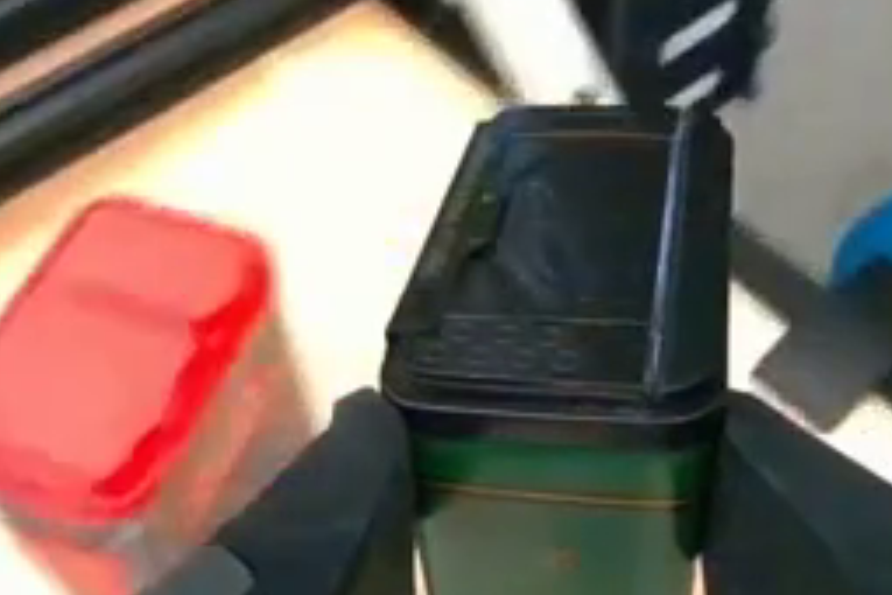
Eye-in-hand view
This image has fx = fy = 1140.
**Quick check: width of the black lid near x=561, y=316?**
3.0 centimeters or so.

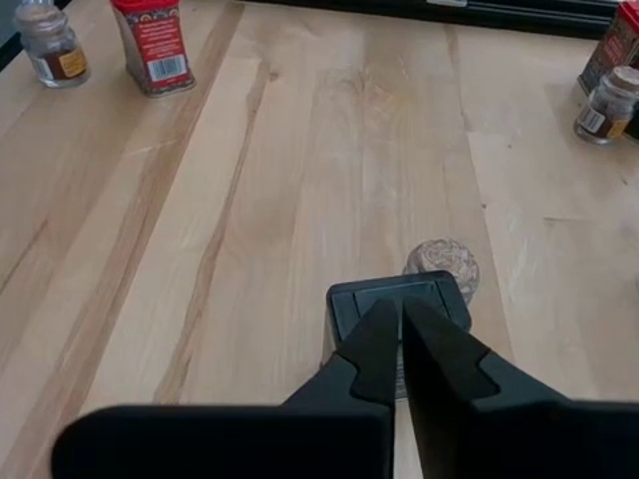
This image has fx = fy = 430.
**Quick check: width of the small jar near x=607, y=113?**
4.1 centimeters or so.

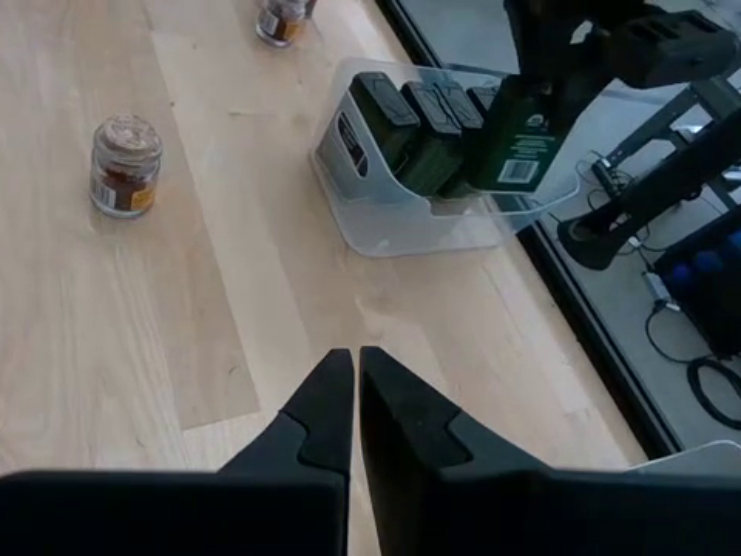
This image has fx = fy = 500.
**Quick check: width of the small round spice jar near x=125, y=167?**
4.0 centimeters or so.

